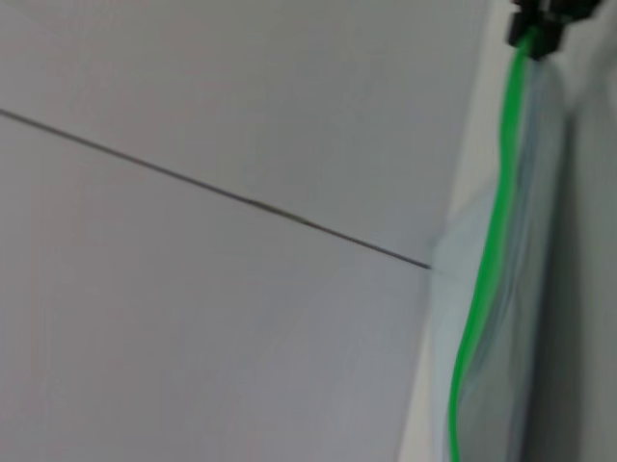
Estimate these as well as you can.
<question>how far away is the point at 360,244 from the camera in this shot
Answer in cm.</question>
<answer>45.1 cm</answer>
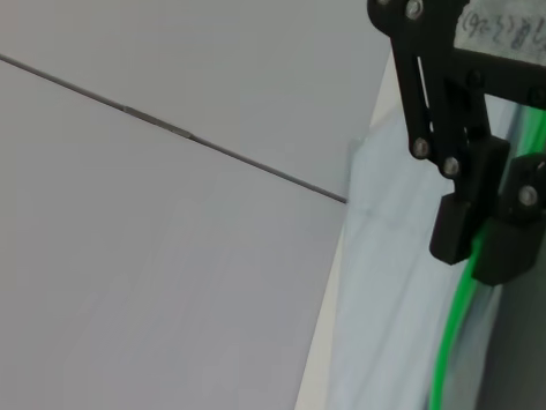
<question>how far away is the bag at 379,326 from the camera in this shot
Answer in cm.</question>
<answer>36.8 cm</answer>
